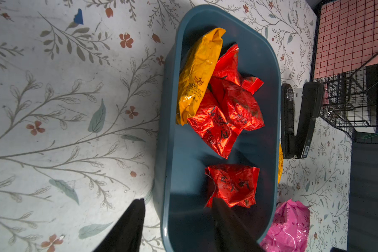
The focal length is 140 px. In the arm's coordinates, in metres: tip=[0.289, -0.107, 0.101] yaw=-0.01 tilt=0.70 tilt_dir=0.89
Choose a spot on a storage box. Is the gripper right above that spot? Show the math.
Storage box: at (193, 152)
Spot straight below the gripper: (163, 193)
Gap right in the image ≈ 0.071 m
Gap up in the image ≈ 0.020 m
Image right, in the arm's axes = (cos(yaw), sin(yaw)) = (cos(-0.01), sin(-0.01)) = (1.000, -0.010)
Image up, in the arm's axes = (-sin(yaw), cos(yaw)) = (0.010, 1.000)
Move = gap right · image right + gap up · image up = 0.071 · (1.000, -0.010) + 0.020 · (0.010, 1.000) = (0.071, 0.019) m
Target = tip + move = (0.289, -0.107) + (0.071, 0.019) = (0.360, -0.088) m
Distance to move = √(0.071² + 0.019²) = 0.073 m
Lined up (within 0.02 m)? 0.073 ≥ 0.02, so no
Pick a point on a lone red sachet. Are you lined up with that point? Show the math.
Lone red sachet: at (232, 185)
Spot straight below the gripper: (163, 193)
Gap right in the image ≈ 0.109 m
Gap up in the image ≈ -0.018 m (measured parallel to the ground, though from here the point appears above the landing spot)
Image right, in the arm's axes = (cos(yaw), sin(yaw)) = (cos(-0.01), sin(-0.01)) = (1.000, -0.010)
Image up, in the arm's axes = (-sin(yaw), cos(yaw)) = (0.010, 1.000)
Move = gap right · image right + gap up · image up = 0.109 · (1.000, -0.010) + (-0.018) · (0.010, 1.000) = (0.109, -0.019) m
Target = tip + move = (0.289, -0.107) + (0.109, -0.019) = (0.398, -0.126) m
Distance to move = √(0.109² + (-0.019)²) = 0.111 m
Lined up (within 0.02 m)? 0.111 ≥ 0.02, so no
